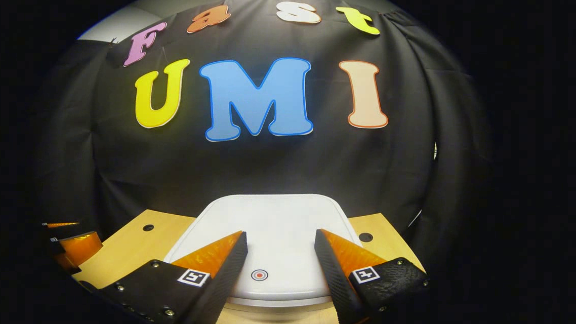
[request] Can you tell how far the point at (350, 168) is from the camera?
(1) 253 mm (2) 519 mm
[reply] 2
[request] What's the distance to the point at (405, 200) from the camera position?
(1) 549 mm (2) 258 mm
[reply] 1
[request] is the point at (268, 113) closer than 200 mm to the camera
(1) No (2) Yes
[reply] 1
